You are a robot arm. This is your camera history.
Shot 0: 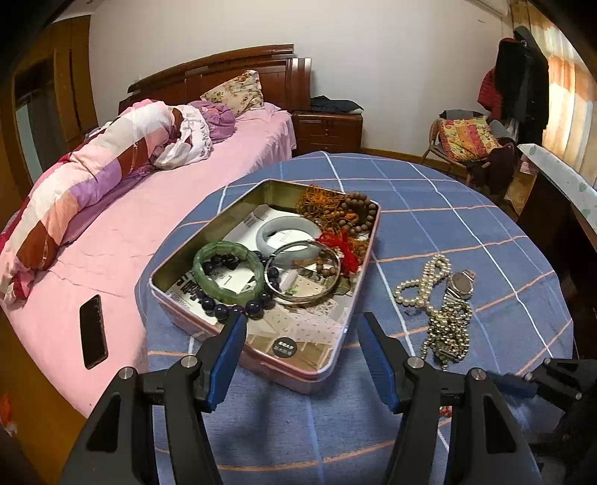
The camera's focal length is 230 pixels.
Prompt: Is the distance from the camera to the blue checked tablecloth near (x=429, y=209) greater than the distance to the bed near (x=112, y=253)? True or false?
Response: false

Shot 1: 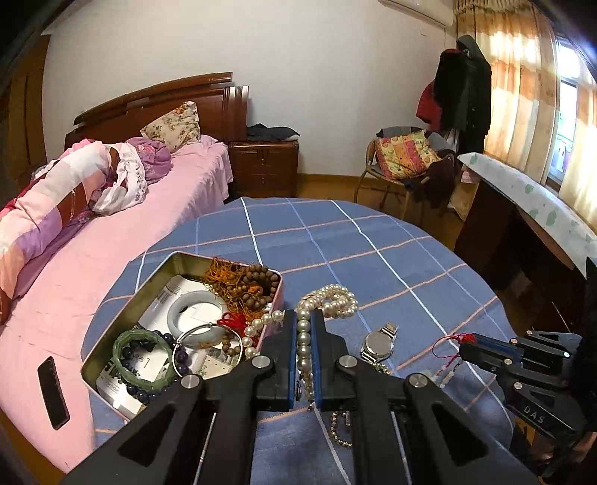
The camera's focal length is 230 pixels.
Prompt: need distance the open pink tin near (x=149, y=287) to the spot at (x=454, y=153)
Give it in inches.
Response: 64.4 inches

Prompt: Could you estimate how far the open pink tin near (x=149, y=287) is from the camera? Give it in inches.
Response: 8.6 inches

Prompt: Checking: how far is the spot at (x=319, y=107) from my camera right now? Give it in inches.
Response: 68.5 inches

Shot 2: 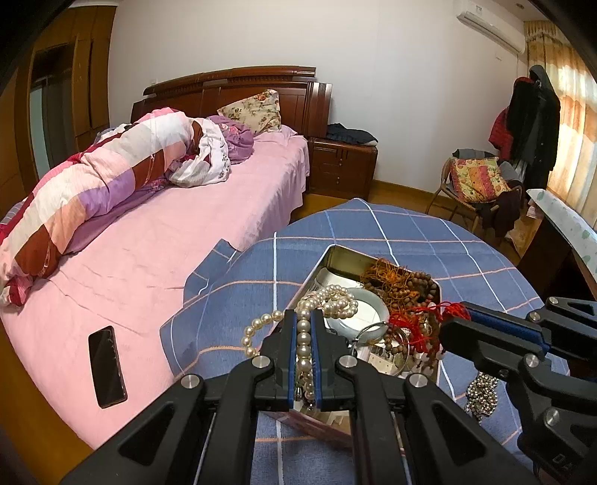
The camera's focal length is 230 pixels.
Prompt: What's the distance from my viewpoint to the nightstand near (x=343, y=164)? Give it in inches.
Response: 64.5 inches

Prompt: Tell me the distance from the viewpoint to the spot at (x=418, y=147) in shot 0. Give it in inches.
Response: 74.0 inches

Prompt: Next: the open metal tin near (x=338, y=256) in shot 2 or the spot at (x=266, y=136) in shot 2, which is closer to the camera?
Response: the open metal tin near (x=338, y=256) in shot 2

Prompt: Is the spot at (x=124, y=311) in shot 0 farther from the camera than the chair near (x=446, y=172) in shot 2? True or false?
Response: false

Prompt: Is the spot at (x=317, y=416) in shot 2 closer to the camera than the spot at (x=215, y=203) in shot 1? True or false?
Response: true

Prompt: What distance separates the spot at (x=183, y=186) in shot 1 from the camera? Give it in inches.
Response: 36.0 inches

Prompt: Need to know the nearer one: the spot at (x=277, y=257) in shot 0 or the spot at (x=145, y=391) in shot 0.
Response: the spot at (x=145, y=391) in shot 0

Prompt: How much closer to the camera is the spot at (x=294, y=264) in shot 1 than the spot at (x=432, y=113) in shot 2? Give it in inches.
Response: 47.8 inches

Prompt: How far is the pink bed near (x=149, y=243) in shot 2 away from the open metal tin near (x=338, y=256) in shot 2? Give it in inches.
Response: 20.9 inches

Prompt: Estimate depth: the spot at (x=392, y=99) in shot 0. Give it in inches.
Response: 62.4 inches

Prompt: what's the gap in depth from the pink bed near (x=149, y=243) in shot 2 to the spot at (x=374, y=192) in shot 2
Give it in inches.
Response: 58.0 inches

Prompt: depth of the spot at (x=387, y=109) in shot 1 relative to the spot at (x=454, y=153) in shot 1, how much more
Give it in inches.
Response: 26.0 inches

